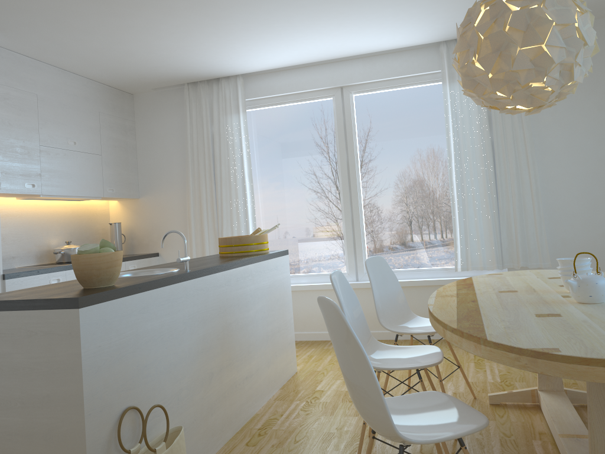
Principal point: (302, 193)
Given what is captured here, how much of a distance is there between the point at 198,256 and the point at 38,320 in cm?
353

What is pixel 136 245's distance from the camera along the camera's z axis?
5.70 m

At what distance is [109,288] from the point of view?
2088 mm

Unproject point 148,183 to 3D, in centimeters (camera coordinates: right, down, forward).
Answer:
(-168, -11, 569)

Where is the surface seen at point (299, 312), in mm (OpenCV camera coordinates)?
(-32, 1169, 5162)

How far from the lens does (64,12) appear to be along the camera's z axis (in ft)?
11.7

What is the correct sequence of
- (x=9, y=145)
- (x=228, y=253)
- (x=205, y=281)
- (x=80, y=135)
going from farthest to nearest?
(x=80, y=135), (x=9, y=145), (x=228, y=253), (x=205, y=281)

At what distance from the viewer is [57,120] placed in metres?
4.61

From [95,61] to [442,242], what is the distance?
354 centimetres

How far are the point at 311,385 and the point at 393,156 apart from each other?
2.33 meters

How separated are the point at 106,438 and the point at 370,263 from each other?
1878 millimetres

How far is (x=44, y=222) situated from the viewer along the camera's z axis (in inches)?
192

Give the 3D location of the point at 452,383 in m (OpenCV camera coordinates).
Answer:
(1.01, 1.27, 3.52)

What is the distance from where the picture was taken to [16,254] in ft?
14.9

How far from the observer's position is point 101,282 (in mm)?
2134

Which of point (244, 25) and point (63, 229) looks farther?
point (63, 229)

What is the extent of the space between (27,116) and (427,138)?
11.5ft

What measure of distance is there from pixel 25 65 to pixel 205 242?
228 cm

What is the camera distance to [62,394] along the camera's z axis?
1.84m

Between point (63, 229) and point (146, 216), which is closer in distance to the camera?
point (63, 229)

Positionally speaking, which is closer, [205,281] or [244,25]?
[205,281]

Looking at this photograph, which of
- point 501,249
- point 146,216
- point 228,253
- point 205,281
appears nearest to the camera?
point 205,281

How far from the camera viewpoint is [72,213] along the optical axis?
5.25m
